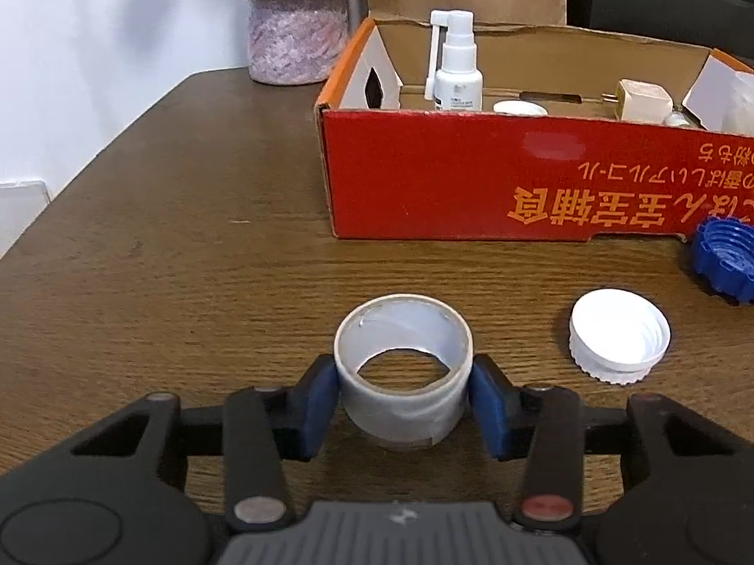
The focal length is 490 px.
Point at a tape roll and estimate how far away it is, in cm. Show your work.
Pixel: (399, 321)
Edge pixels: (388, 443), (412, 294)
Apparent span = sqrt((412 - 388)**2 + (443 - 294)**2) = 151 px
Actual span ~ 5.0 cm
Distance from the camera = focal length * actual span / apparent span = 490 * 5.0 / 151 = 16.2 cm
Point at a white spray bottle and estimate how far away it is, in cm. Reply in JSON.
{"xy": [454, 86], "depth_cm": 27.7}
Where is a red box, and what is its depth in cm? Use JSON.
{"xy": [406, 169], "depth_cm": 22.3}
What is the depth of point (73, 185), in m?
0.31
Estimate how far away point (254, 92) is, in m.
0.45
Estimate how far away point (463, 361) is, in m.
0.14
